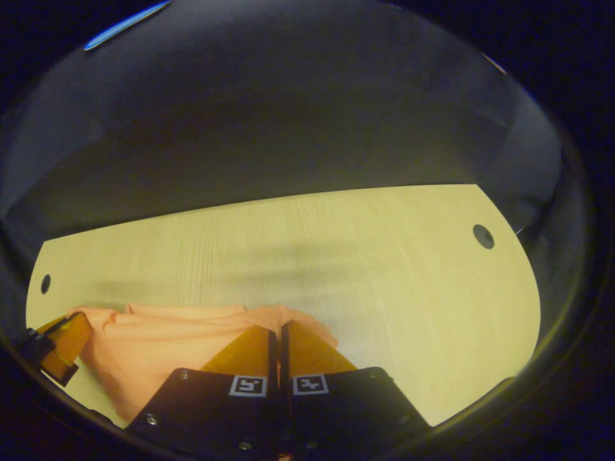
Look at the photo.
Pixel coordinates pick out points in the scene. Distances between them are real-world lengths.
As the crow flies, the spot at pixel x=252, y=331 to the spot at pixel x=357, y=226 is 9 inches.
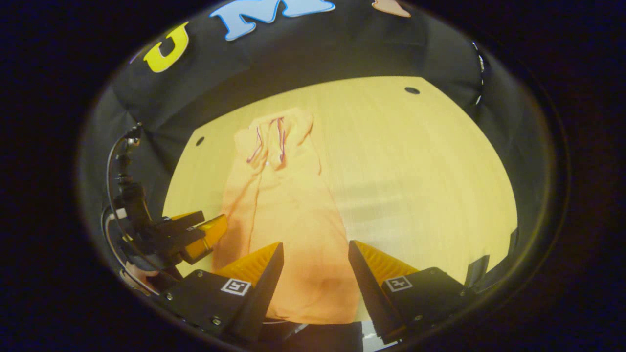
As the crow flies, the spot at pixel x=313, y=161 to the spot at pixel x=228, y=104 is 24 inches.
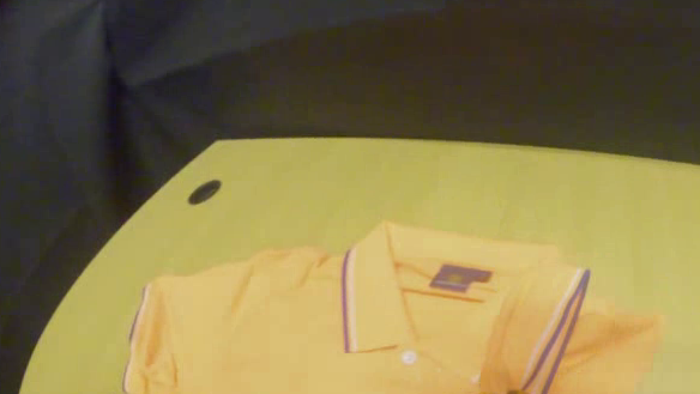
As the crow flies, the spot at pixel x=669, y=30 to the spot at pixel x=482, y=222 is 12 inches.
